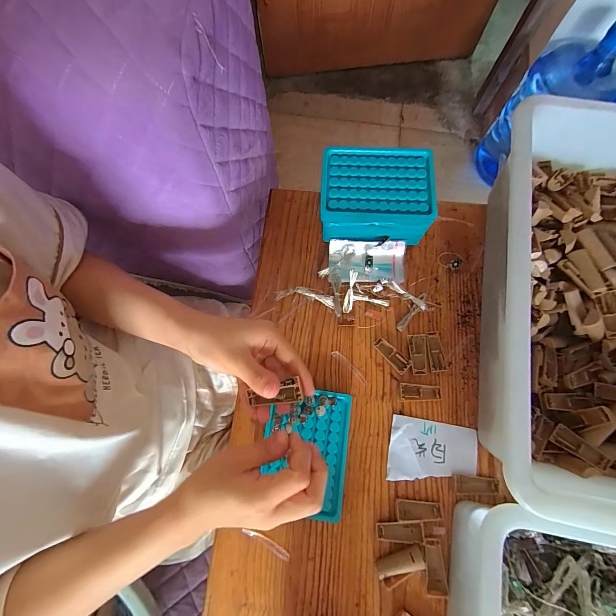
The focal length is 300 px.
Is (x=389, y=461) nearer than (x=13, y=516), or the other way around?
(x=13, y=516)

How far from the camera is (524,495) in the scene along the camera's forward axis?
231mm

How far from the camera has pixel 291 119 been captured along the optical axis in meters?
1.115

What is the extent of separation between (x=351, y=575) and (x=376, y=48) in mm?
1426

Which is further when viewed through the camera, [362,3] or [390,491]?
[362,3]

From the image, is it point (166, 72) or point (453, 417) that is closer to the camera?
point (166, 72)

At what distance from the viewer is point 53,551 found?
0.254 meters

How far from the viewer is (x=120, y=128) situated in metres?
0.243

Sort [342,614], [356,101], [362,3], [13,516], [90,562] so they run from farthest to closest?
1. [356,101]
2. [362,3]
3. [342,614]
4. [90,562]
5. [13,516]

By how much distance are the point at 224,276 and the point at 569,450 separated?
462mm

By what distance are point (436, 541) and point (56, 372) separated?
1.300 feet

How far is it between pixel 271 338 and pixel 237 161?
209 millimetres

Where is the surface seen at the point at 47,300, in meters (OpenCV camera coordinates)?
(-0.192, -0.006, 0.220)

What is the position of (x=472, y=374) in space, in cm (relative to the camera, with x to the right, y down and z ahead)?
(20.4, 8.2, 36.9)

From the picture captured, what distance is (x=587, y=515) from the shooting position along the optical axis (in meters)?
0.223

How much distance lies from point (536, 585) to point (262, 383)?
31.1cm

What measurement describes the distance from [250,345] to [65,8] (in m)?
0.285

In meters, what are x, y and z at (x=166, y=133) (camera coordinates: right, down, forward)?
(-0.115, -0.142, 0.243)

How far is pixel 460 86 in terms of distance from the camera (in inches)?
42.95

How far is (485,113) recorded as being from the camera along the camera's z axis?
1005mm

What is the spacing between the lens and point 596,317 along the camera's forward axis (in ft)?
0.978

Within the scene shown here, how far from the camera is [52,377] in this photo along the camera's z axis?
22.1 cm

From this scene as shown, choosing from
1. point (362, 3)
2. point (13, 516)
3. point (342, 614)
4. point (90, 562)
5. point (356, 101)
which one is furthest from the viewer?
point (356, 101)
